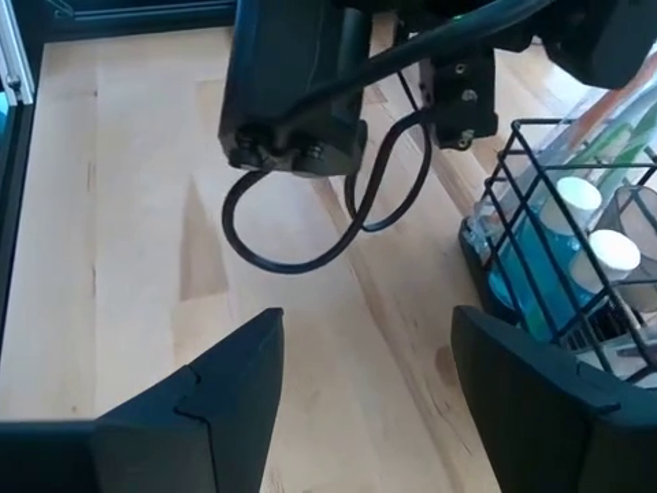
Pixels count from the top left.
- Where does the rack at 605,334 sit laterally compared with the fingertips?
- Right by 11.4 cm.
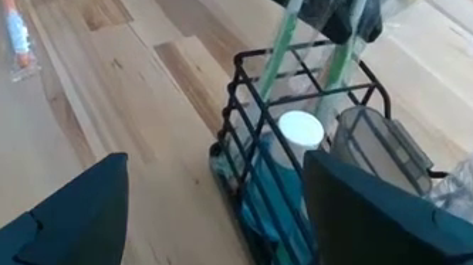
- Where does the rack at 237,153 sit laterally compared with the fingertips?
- Right by 2.5 cm.
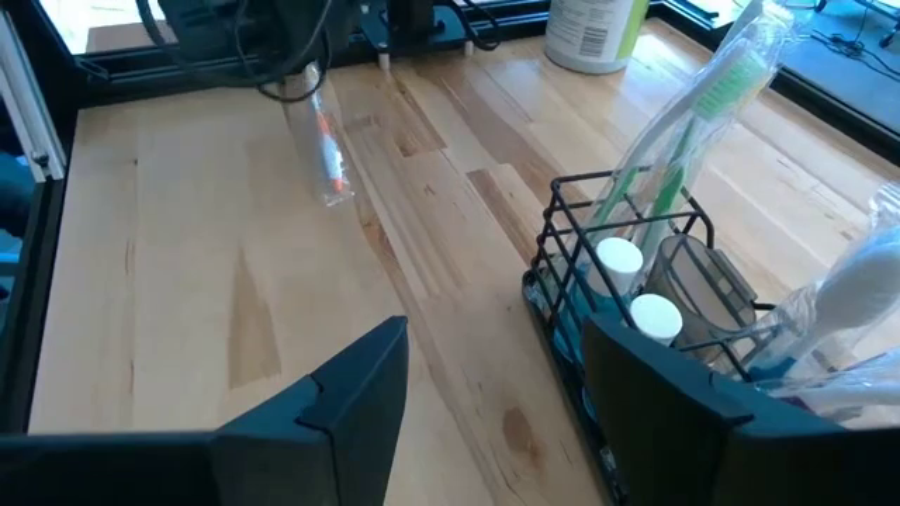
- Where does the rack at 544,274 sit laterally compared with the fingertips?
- Right by 4.3 cm.
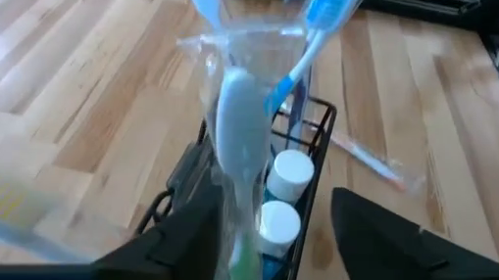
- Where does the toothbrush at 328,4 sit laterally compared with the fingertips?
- Right by 2.5 cm.
